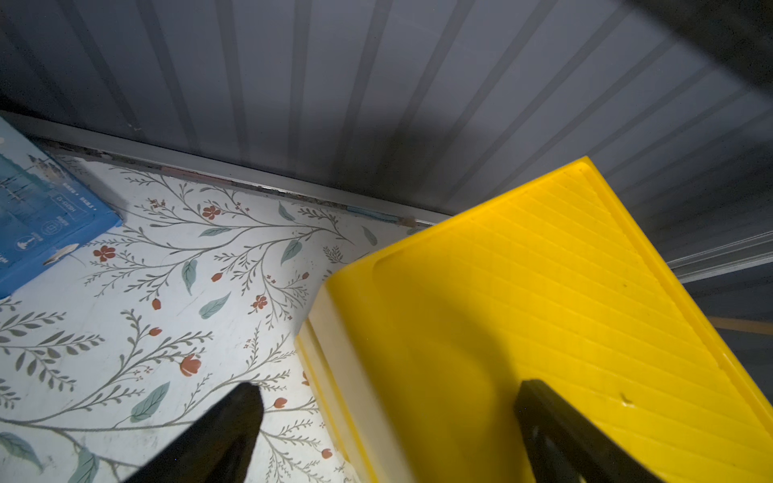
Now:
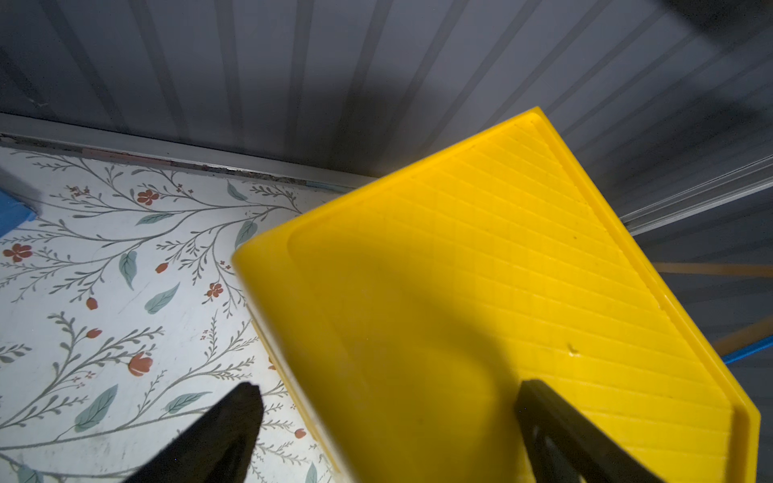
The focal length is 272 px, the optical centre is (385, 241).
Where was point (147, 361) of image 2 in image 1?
[196, 363]
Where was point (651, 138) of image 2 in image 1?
[699, 185]
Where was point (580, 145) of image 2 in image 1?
[621, 188]
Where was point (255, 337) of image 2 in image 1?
[292, 351]
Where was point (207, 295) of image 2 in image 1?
[253, 306]
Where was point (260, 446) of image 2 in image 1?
[288, 461]
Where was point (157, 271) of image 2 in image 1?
[213, 279]
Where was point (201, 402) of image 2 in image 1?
hidden
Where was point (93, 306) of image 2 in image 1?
[157, 306]
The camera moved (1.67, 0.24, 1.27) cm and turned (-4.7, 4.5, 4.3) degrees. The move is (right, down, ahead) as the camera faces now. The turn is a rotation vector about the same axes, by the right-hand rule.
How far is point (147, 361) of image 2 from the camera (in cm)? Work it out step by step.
Same point in image 1: (196, 363)
Lens distortion: small
Corrected for the turn = (196, 363) rotated by (4.7, -4.5, -4.3) degrees = (179, 358)
Parallax in x = 179 - 147 = 32 px
Pixels from centre = 179 - 385 = -206 px
Depth = (focal length * move right - pixels from centre * move ahead) / parallax = (272 * 1.67 - (-206) * 1.27) / 32 = (454.24 - (-261.62)) / 32 = 715.86 / 32 = 22.4 cm
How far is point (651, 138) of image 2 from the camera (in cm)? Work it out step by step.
Same point in image 1: (699, 185)
Lens distortion: small
Corrected for the turn = (699, 185) rotated by (4.7, -4.5, -4.3) degrees = (654, 145)
Parallax in y = 145 - 138 = 7 px, too small to triangulate
Estimated depth ≈ 38.7 cm
